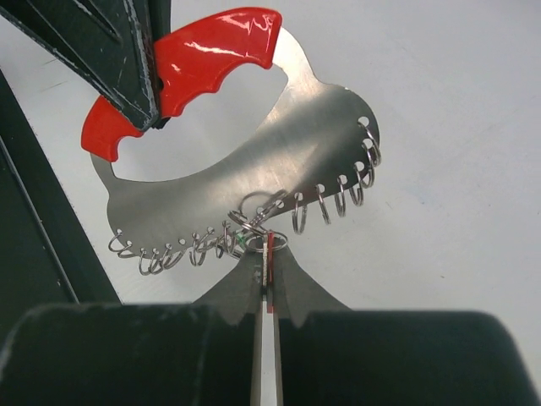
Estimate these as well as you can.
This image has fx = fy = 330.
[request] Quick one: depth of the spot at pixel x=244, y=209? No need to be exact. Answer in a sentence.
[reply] The scene depth at the spot at pixel x=244, y=209 is 0.15 meters.
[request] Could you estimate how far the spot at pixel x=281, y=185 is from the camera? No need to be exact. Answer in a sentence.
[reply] The distance from the camera to the spot at pixel x=281, y=185 comes out to 0.15 meters.
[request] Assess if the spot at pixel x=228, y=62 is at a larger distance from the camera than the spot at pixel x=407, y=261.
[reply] Nope
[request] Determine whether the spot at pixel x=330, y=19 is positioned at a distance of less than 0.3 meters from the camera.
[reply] Nope
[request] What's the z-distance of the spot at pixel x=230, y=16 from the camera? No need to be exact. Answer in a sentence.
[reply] In camera coordinates, the spot at pixel x=230, y=16 has a depth of 0.12 meters.
